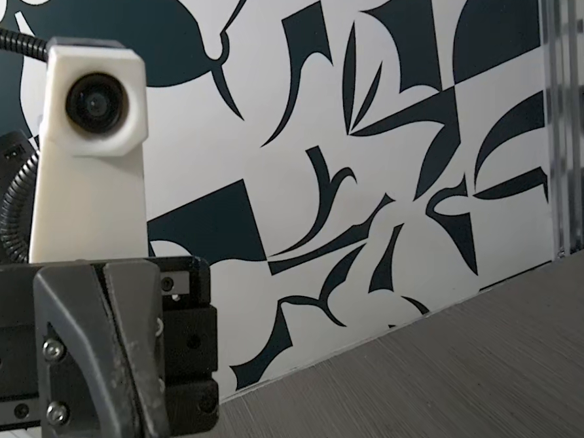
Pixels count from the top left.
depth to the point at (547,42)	0.792 metres.
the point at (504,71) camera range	0.789 metres.
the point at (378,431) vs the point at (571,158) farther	The point at (571,158).
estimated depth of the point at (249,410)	0.662 metres.
